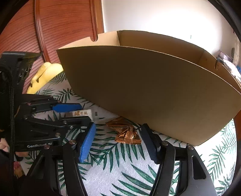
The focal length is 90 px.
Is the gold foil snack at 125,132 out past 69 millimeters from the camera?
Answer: Yes.
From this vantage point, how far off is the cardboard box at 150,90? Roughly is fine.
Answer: 90 millimeters.
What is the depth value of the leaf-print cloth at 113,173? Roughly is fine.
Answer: 99 millimeters.
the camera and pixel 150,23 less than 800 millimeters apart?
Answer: No.
